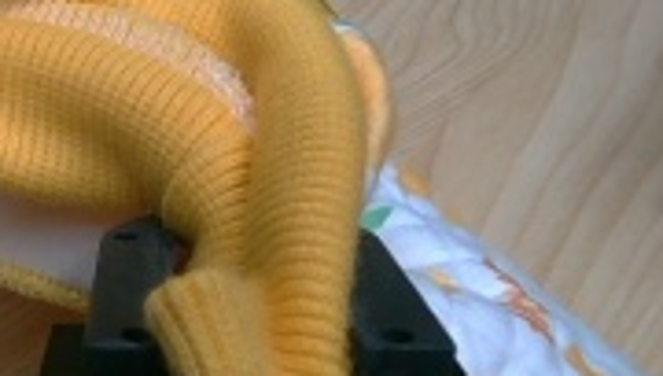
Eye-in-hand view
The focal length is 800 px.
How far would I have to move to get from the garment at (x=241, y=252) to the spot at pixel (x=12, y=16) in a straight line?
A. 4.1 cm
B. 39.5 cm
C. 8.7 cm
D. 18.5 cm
A
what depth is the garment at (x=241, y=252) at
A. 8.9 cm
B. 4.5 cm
A
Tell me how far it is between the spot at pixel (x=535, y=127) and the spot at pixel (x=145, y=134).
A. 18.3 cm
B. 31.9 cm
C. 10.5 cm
A
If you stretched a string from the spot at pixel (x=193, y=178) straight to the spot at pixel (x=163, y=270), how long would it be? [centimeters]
1.2 cm
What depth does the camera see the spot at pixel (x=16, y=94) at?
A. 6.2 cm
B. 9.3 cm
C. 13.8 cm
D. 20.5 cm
B
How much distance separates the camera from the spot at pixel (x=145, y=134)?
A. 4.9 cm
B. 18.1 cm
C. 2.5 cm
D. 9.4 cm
D
